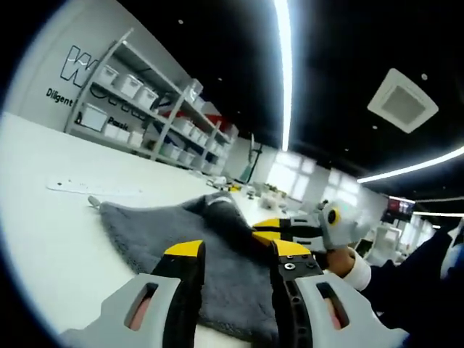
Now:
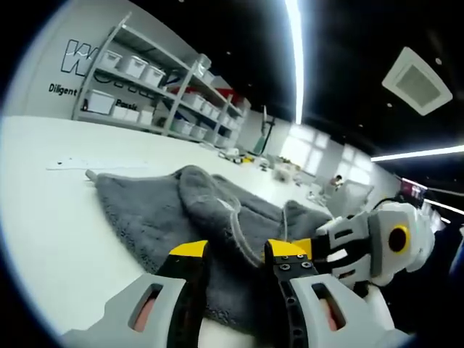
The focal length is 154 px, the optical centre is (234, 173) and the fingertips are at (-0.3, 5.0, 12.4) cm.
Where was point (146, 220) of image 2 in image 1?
[154, 251]
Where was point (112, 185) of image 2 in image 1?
[116, 215]
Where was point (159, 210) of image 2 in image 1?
[163, 241]
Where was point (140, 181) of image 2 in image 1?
[142, 212]
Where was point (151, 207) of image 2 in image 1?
[155, 238]
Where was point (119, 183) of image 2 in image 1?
[123, 212]
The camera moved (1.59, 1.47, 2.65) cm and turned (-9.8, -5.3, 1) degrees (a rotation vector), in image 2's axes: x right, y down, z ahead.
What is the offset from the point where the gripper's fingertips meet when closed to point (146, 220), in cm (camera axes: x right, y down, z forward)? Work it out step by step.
In image 1: (154, 251)
Lens distortion: too large to triangulate
Depth by eye ≈ 14.6 cm
Right of the camera ≈ -9.9 cm
Down from the camera ≈ 5.3 cm
From the fingertips = (right, down, depth) - fingertips = (-9.9, 5.3, 14.6) - (-0.3, 5.0, 12.4) = (-9.6, 0.3, 2.2) cm
Would closing now pinch that exact spot? no
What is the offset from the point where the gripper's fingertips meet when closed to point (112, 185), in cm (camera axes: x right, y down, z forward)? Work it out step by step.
In image 1: (116, 215)
Lens distortion: noticeable, but triangulation still works here
Corrected for the turn = (116, 215) rotated by (9.8, 5.3, -1) degrees = (141, 188)
Parallax in x = 141 - 112 = 29 px
Pixels from centre = 141 - 234 = -93 px
Depth = (focal length · move right - pixels from centre · move ahead) / parallax = (154 · 1.59 - (-93) · 2.65) / 29 = (244.86 - (-246.45)) / 29 = 491.31 / 29 = 16.9 cm
Right of the camera ≈ -17.7 cm
Down from the camera ≈ 1.8 cm
From the fingertips = (right, down, depth) - fingertips = (-17.7, 1.8, 16.9) - (-0.3, 5.0, 12.4) = (-17.4, -3.2, 4.5) cm
Would closing now pinch that exact spot? no
